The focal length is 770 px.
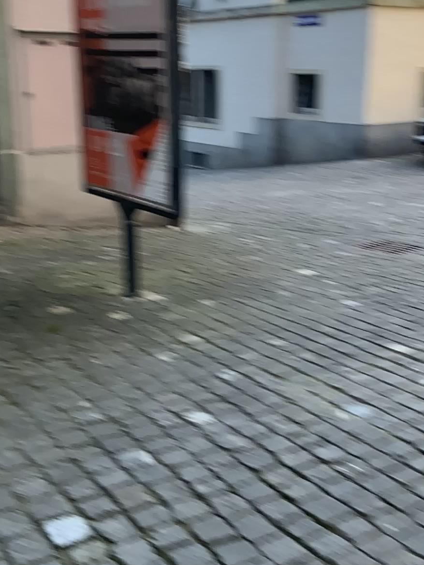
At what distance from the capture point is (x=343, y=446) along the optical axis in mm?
2561

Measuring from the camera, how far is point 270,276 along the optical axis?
15.5 feet

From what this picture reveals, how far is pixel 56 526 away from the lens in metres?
2.05

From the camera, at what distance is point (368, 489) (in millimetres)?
2303

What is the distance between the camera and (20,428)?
257 centimetres

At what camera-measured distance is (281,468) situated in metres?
2.40

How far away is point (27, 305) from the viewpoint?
12.7 ft

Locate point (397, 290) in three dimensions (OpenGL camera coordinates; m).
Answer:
(1.08, -0.05, -4.48)

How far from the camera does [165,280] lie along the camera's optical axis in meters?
4.50

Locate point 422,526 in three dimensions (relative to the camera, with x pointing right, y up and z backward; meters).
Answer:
(0.57, -0.66, -2.12)

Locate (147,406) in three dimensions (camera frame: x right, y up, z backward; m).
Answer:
(-0.23, -0.44, -2.77)

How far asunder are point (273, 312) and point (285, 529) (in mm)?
1963

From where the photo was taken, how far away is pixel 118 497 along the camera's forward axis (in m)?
2.19
